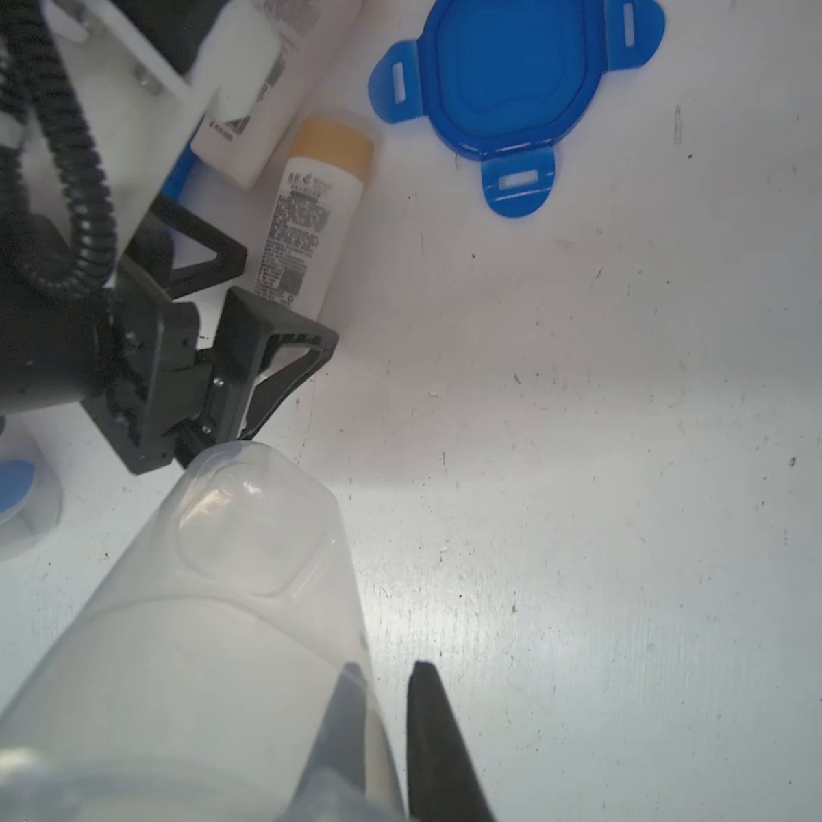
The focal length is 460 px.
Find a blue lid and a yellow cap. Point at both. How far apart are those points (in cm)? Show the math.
Blue lid: pixel (501, 70), depth ≈ 21.0 cm
Yellow cap: pixel (327, 141), depth ≈ 21.9 cm
Offset in the image plane ≈ 8.3 cm
Depth offset = 21.9 - 21.0 = 0.9 cm
Distance = sqrt(offset in the image plane^2 + depth offset^2) = sqrt(8.3^2 + 0.9^2) = 8.3 cm
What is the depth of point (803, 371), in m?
0.20
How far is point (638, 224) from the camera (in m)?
0.21
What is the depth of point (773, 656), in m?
0.21
